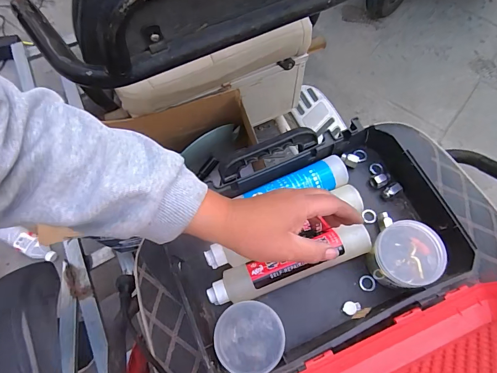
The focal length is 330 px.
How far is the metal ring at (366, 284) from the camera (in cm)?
45.9
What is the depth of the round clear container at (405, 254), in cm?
43.8
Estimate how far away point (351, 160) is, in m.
0.507
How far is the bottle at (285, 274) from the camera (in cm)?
44.8
